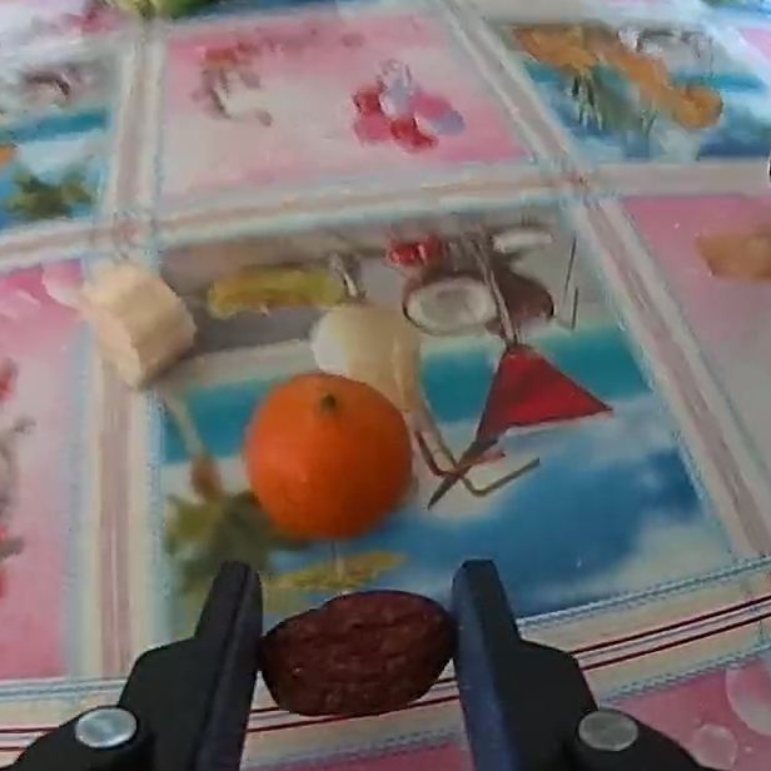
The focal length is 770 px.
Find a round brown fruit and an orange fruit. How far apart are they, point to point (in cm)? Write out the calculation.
Round brown fruit: pixel (362, 651), depth ≈ 11.4 cm
Orange fruit: pixel (328, 458), depth ≈ 14.1 cm
Gap in the image plane ≈ 2.8 cm
Depth gap = 14.1 - 11.4 = 2.7 cm
Total distance = sqrt(gap in the image plane^2 + depth gap^2) = sqrt(2.8^2 + 2.7^2) = 3.9 cm
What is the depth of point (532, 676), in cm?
8.8
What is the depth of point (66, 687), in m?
0.138
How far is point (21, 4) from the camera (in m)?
0.354
